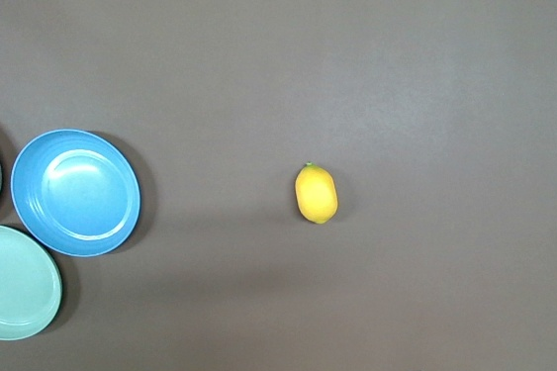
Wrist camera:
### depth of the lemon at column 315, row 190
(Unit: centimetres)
56 centimetres

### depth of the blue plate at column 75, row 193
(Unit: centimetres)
61 centimetres

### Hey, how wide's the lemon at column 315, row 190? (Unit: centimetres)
6 centimetres

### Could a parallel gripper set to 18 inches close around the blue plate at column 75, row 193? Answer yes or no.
yes

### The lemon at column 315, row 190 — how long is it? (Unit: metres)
0.10 metres

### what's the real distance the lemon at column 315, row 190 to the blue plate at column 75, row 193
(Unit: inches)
15 inches

